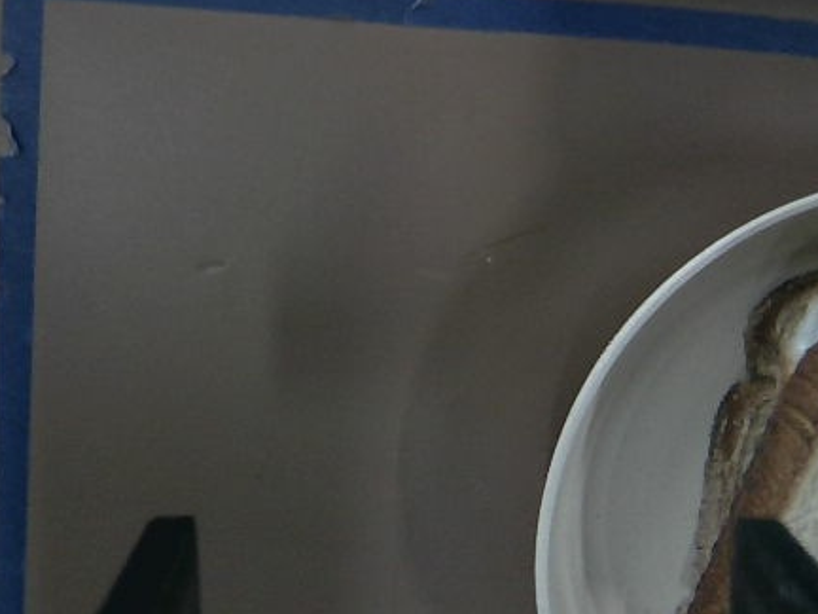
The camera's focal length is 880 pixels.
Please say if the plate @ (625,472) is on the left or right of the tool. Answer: Right
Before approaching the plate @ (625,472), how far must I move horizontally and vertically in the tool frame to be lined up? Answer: 5 cm to the right and 2 cm down
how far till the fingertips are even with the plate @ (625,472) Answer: 9 cm
